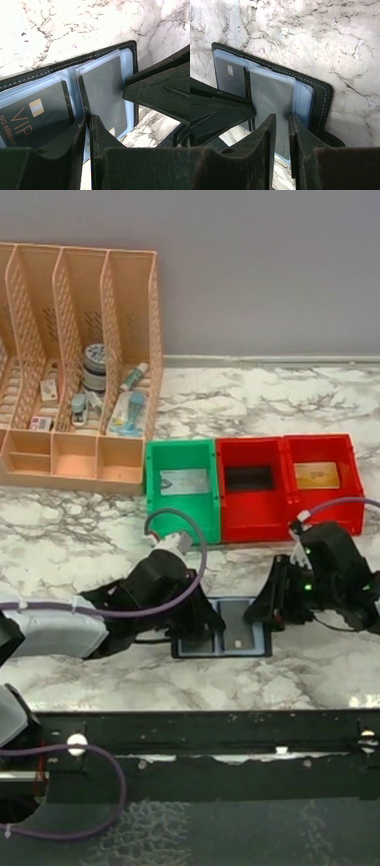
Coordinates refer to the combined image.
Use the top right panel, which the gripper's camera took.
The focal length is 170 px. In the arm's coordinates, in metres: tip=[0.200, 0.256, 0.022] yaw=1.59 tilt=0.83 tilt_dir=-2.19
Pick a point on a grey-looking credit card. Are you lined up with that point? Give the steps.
Grey-looking credit card: pixel (271, 93)
Going straight down, the gripper lands at: (293, 111)
Offset right in the picture ≈ -0.020 m
Offset up in the picture ≈ 0.015 m
Picture right, in the arm's axes = (cos(yaw), sin(yaw)) = (cos(1.59), sin(1.59)) = (-0.019, 1.000)
Picture up, in the arm's axes = (-sin(yaw), cos(yaw)) = (-1.000, -0.019)
Move = offset right × picture right + offset up × picture up = -0.020 × (-0.019, 1.000) + 0.015 × (-1.000, -0.019) = (-0.015, -0.020) m
Target = tip + move = (0.200, 0.256) + (-0.015, -0.020) = (0.185, 0.236) m
Length of the move = √((-0.015)² + (-0.020)²) = 0.025 m
Lined up (within 0.02 m)? 0.025 ≥ 0.02, so no
